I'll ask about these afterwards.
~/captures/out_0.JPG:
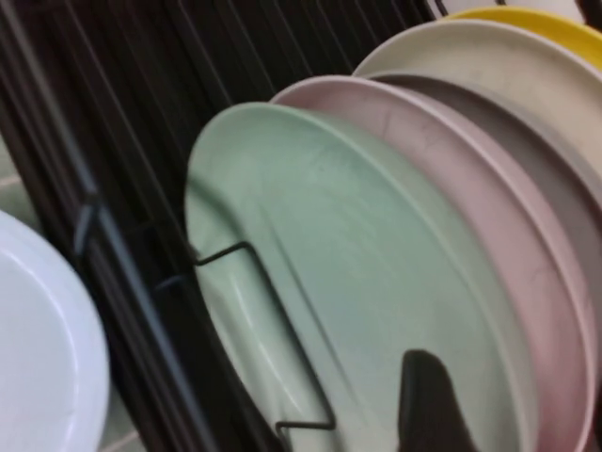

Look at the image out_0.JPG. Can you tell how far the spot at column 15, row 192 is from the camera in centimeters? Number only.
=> 32.2
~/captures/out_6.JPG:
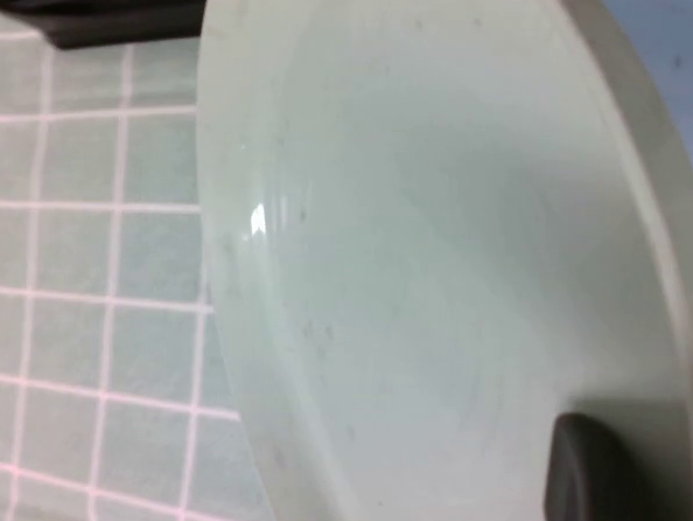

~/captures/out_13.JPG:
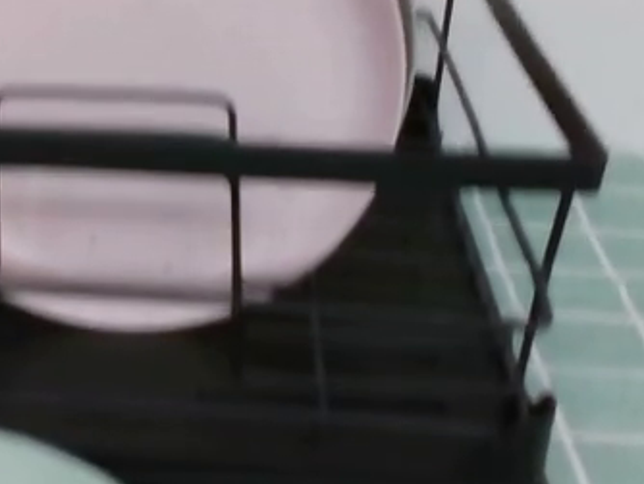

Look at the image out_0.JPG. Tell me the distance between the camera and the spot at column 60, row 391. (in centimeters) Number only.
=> 29.3
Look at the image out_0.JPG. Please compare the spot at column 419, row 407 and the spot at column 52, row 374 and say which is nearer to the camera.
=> spot at column 419, row 407
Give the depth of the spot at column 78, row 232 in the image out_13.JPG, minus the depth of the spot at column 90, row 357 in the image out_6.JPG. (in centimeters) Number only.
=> 5.7
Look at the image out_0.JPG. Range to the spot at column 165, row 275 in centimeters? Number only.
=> 32.2
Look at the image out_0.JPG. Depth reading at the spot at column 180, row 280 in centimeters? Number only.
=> 32.4
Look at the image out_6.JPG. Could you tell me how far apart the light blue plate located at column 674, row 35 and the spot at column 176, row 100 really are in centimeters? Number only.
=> 20.6
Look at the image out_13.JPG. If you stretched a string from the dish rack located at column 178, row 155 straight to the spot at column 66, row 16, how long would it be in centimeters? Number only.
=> 11.8
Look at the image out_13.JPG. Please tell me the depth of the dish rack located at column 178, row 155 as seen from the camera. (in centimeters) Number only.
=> 29.0
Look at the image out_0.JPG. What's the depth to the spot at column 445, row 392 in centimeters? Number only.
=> 9.5
